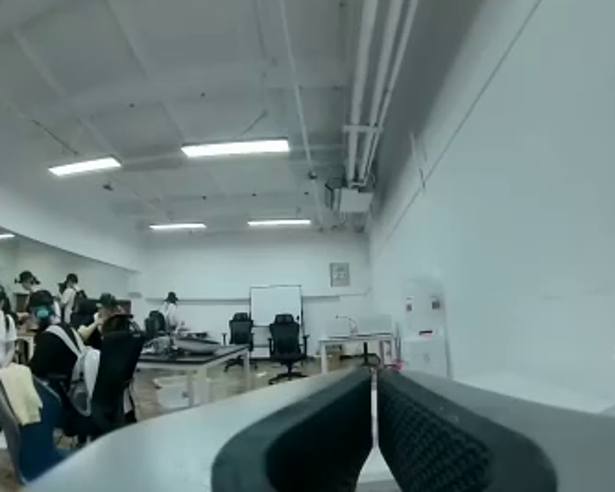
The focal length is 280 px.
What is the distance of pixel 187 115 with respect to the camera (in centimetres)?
358.4

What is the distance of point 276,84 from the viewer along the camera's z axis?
2.952m

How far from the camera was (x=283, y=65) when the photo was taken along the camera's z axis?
284.5 centimetres

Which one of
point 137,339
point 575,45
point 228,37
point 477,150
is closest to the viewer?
point 575,45

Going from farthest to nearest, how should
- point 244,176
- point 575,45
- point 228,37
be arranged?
point 244,176, point 228,37, point 575,45

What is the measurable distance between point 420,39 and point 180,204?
218.01 inches

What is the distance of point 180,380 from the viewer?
10.974 feet

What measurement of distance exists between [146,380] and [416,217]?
4836mm

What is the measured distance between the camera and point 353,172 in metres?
3.514

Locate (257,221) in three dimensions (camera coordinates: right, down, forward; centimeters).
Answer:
(-101.1, -49.8, 568.8)

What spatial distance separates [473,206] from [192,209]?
5.775 metres

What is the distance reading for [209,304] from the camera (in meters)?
6.329

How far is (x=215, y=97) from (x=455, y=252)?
10.872 feet

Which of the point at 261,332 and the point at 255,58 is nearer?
the point at 255,58

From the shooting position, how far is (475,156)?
4.391ft

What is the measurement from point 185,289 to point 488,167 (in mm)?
6499

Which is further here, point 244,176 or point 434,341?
point 244,176

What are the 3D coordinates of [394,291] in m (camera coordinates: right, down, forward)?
(1.180, 0.637, 3.681)

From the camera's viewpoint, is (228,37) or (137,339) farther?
(228,37)

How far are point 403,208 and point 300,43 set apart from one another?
2.143 metres

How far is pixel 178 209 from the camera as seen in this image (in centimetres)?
606.9

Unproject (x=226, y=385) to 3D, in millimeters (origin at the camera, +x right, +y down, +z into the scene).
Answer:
(-1325, 2160, 4177)

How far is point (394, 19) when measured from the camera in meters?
1.351
